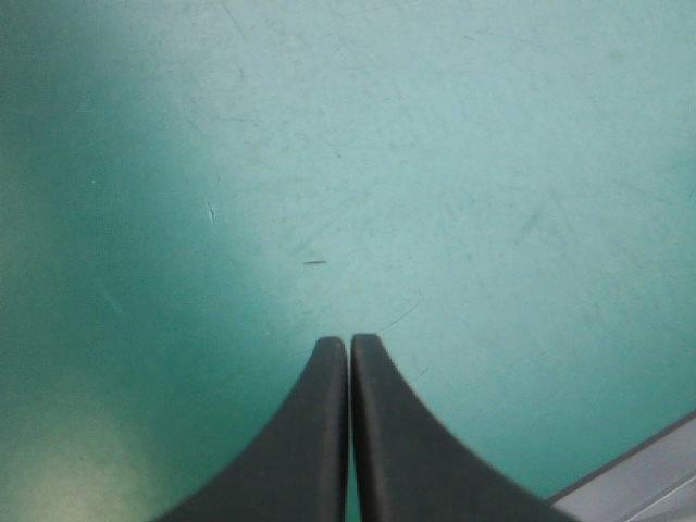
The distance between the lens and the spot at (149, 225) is 9.3 inches.
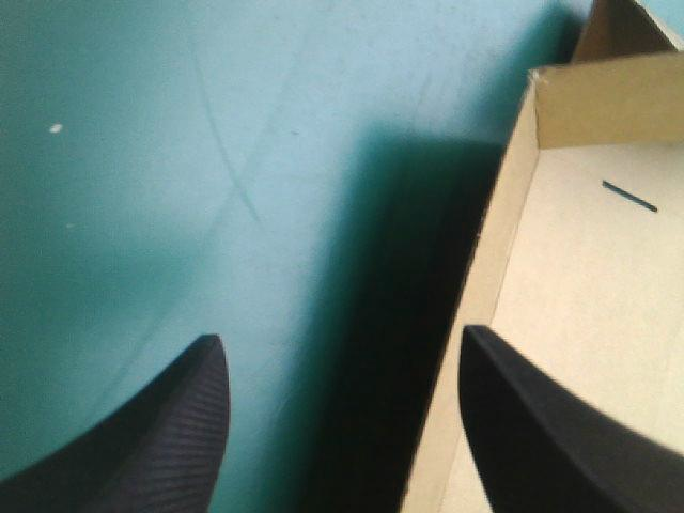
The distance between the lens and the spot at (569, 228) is 13.0 inches.
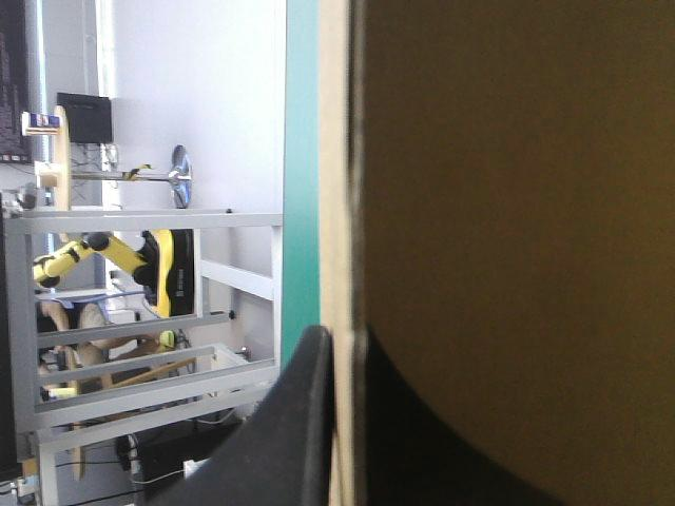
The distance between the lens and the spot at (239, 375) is 60.4 inches.
